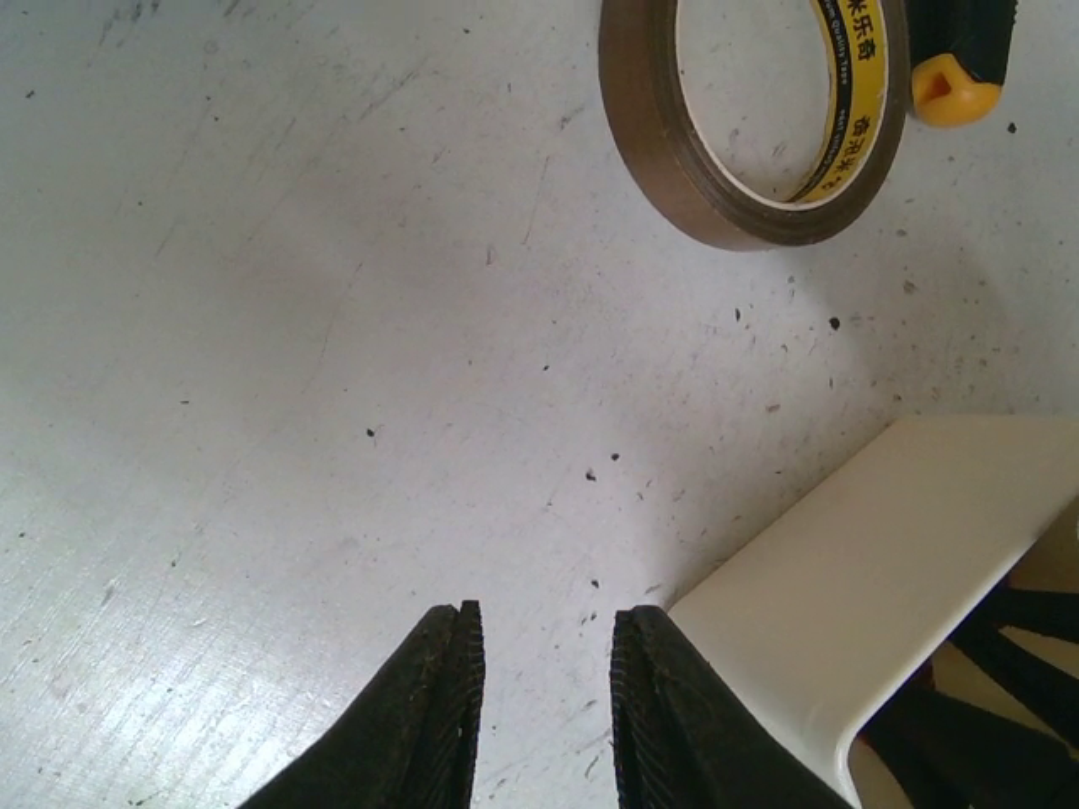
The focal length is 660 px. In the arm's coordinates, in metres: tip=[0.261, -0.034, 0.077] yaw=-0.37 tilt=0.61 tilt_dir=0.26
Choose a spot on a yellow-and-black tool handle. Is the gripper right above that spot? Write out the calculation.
Yellow-and-black tool handle: pixel (961, 37)
Spot straight below the gripper: (409, 526)
Error right in the picture ≈ 0.170 m
Error up in the picture ≈ 0.137 m
Picture right, in the arm's axes = (cos(yaw), sin(yaw)) = (cos(-0.37), sin(-0.37)) = (0.932, -0.362)
Picture up, in the arm's axes = (-sin(yaw), cos(yaw)) = (0.362, 0.932)
Move = error right × picture right + error up × picture up = 0.170 × (0.932, -0.362) + 0.137 × (0.362, 0.932) = (0.208, 0.066) m
Goal = tip + move = (0.261, -0.034) + (0.208, 0.066) = (0.469, 0.032) m
Distance to move = √(0.208² + 0.066²) = 0.218 m
Lined up (within 0.02 m)? 0.218 ≥ 0.02, so no
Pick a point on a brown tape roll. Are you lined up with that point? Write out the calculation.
Brown tape roll: pixel (687, 184)
Spot straight below the gripper: (409, 526)
Error right in the picture ≈ 0.068 m
Error up in the picture ≈ 0.083 m
Picture right, in the arm's axes = (cos(yaw), sin(yaw)) = (cos(-0.37), sin(-0.37)) = (0.932, -0.362)
Picture up, in the arm's axes = (-sin(yaw), cos(yaw)) = (0.362, 0.932)
Move = error right × picture right + error up × picture up = 0.068 × (0.932, -0.362) + 0.083 × (0.362, 0.932) = (0.093, 0.053) m
Goal = tip + move = (0.261, -0.034) + (0.093, 0.053) = (0.354, 0.019) m
Distance to move = √(0.093² + 0.053²) = 0.107 m
Lined up (within 0.02 m)? 0.107 ≥ 0.02, so no
